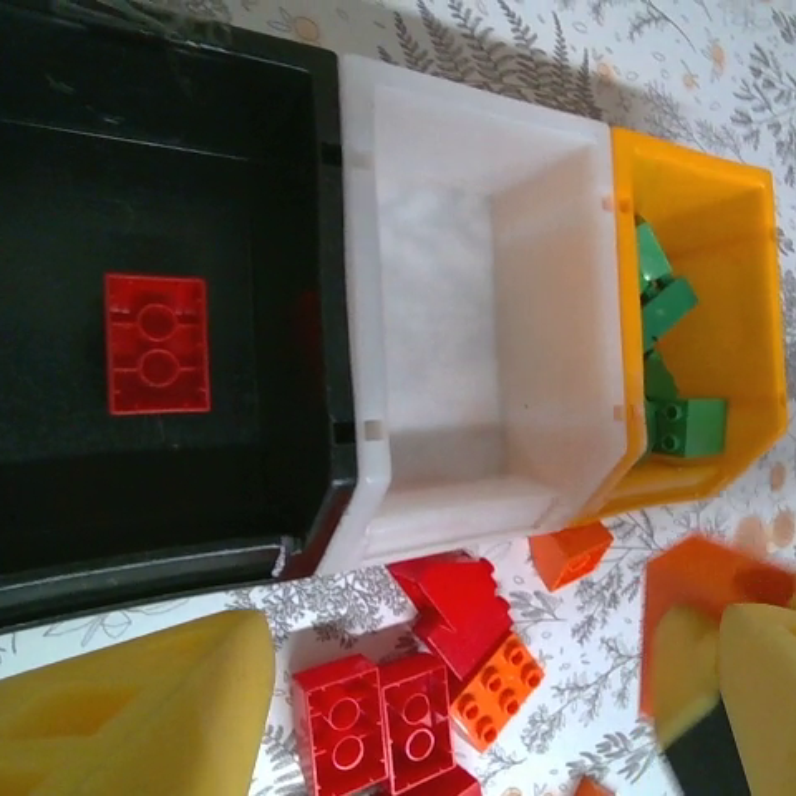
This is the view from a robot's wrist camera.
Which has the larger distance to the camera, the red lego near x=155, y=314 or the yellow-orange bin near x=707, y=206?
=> the yellow-orange bin
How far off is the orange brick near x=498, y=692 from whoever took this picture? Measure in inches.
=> 11.9 inches
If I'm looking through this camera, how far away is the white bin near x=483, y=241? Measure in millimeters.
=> 328 millimeters
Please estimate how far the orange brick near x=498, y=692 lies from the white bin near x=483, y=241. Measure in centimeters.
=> 22.0 centimeters
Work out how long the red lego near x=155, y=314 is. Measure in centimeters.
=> 4.7 centimeters
